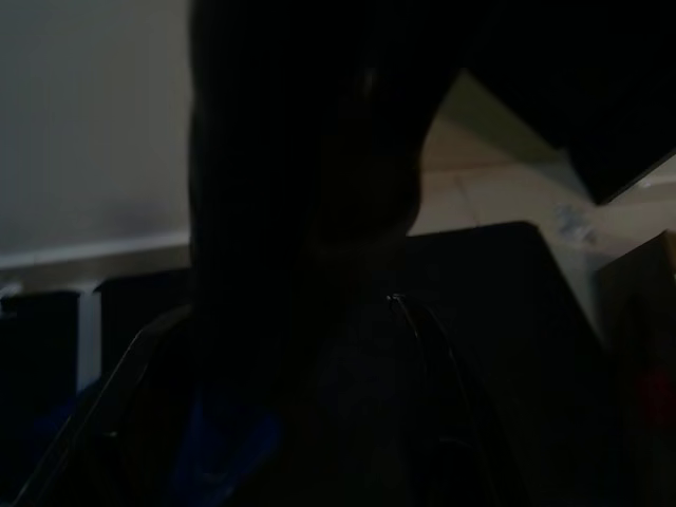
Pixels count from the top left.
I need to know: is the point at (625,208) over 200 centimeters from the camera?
no
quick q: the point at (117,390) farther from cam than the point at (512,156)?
no
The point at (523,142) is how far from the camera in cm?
Somewhere near 92.8 centimeters.
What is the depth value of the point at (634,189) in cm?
The camera is 85.2 centimeters from the point at (634,189).
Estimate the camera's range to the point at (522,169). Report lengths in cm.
The depth is 88.8 centimeters.
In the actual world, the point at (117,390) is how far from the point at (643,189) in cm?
About 102.7 centimeters apart.
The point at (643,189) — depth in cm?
I'd estimate 85.4 centimeters.
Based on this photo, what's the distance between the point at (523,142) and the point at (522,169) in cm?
8.1 centimeters
